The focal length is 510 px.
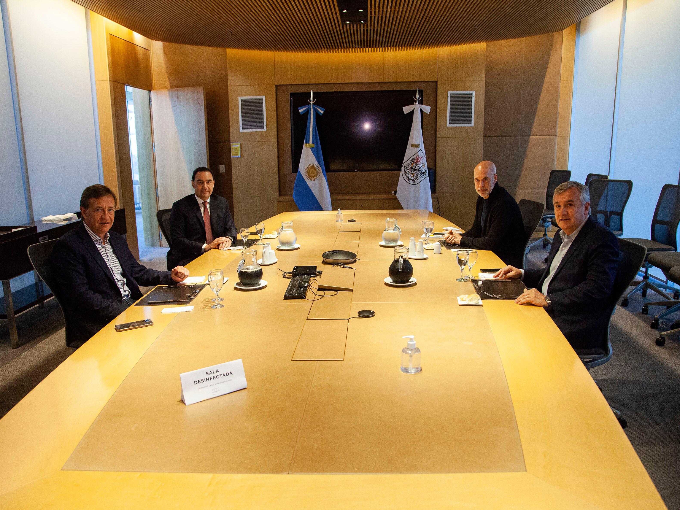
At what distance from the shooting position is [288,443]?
4.00 feet

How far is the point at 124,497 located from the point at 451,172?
719 cm

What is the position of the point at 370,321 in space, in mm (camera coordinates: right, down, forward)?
(123, 266, 2066)

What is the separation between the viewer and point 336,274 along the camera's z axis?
2.82 metres

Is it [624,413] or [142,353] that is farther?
[624,413]

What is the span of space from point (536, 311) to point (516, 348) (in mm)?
480

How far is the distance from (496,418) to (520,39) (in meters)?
7.57

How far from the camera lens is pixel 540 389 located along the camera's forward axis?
4.89 ft

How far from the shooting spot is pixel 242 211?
25.4 ft

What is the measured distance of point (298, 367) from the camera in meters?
1.63

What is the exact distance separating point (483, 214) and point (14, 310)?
150 inches

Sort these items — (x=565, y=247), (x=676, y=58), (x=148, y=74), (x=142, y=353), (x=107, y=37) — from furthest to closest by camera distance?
1. (x=148, y=74)
2. (x=107, y=37)
3. (x=676, y=58)
4. (x=565, y=247)
5. (x=142, y=353)

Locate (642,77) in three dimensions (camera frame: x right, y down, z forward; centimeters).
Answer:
(334, -196, 578)

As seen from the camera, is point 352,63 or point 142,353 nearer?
point 142,353

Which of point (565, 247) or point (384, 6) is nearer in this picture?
point (565, 247)

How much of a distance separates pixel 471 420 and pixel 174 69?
753cm

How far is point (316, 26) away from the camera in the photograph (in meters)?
6.10

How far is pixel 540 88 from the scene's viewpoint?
7666 millimetres

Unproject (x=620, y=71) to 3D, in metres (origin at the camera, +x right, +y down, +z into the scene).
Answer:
(3.36, -2.19, 6.25)

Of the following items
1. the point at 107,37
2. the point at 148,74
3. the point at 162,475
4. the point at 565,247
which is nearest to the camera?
the point at 162,475

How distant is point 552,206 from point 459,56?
2.51 metres

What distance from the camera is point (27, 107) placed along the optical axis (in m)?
4.99

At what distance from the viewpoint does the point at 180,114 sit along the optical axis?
717 centimetres
